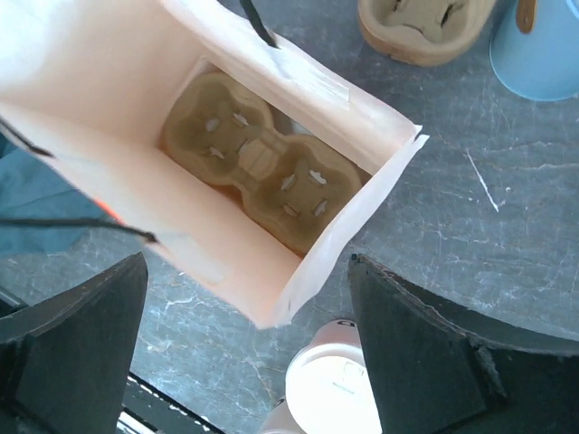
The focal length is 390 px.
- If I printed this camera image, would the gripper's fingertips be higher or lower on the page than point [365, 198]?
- In the camera image, the gripper's fingertips appear lower than point [365, 198].
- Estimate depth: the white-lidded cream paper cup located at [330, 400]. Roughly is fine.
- The white-lidded cream paper cup located at [330, 400] sits about 13 inches away.
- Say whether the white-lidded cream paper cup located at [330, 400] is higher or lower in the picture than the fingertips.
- In the picture, the white-lidded cream paper cup located at [330, 400] appears lower than the fingertips.
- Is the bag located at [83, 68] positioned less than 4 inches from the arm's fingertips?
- No.
